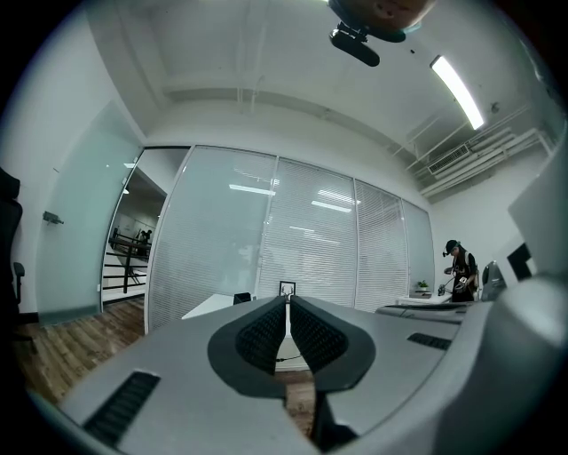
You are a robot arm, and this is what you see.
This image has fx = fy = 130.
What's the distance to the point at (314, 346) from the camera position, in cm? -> 7.0
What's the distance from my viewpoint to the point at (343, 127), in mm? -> 2089
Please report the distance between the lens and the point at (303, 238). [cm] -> 141.1
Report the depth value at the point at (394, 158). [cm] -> 221.0
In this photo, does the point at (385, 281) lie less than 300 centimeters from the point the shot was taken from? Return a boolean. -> true
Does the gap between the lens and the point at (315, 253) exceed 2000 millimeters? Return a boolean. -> false
